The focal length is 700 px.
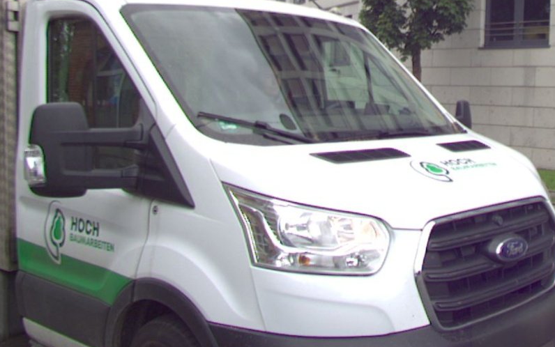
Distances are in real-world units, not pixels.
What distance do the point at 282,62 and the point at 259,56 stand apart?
23cm

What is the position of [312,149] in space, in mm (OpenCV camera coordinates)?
(188, -129, 3717)

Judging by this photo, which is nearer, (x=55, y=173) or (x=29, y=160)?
(x=29, y=160)

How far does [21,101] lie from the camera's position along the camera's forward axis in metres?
3.98

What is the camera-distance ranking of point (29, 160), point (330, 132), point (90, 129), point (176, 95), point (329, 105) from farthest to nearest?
point (176, 95), point (329, 105), point (330, 132), point (29, 160), point (90, 129)

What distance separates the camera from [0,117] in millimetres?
3859

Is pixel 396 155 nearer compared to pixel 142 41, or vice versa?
pixel 396 155

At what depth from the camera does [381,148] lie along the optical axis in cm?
416

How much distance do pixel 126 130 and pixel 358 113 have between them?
1.80 m

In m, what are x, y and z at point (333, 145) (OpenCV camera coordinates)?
(0.32, -0.16, 3.91)

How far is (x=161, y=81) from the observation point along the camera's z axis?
16.8 ft

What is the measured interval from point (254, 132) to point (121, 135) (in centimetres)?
81

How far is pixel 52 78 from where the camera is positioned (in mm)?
3823

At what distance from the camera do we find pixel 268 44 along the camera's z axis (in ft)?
16.4

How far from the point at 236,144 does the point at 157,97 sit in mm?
1991

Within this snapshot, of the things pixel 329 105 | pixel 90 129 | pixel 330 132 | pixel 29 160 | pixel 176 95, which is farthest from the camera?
pixel 176 95

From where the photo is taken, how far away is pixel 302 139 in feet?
12.7

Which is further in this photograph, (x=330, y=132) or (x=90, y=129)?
(x=330, y=132)

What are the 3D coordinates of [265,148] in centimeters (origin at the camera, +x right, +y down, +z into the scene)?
(-5, -13, 363)

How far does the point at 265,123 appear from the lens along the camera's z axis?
427 cm

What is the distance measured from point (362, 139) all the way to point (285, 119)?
53 cm

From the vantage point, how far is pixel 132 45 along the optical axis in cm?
450

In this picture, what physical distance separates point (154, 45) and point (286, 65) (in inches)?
35.0
